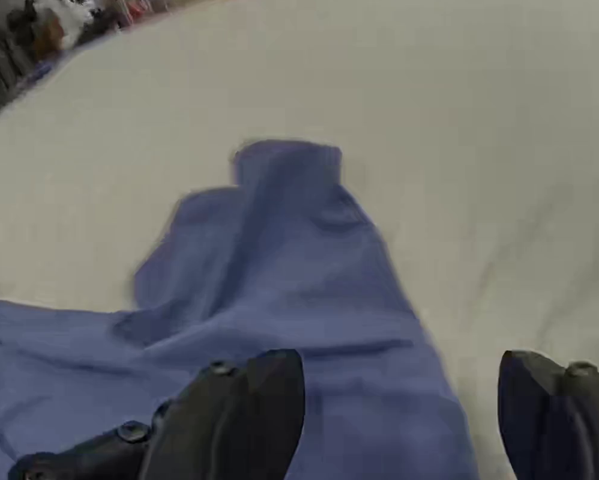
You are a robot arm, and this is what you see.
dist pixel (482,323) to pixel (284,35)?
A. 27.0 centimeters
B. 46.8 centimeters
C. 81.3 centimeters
B.

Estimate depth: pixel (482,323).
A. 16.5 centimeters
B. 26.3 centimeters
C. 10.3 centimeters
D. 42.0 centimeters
A.

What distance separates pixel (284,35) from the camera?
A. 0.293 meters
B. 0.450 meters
B.

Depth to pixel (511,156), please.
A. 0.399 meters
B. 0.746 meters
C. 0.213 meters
C.

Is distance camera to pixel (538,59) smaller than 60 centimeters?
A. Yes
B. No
A.

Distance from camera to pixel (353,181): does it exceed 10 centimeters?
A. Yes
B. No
A.

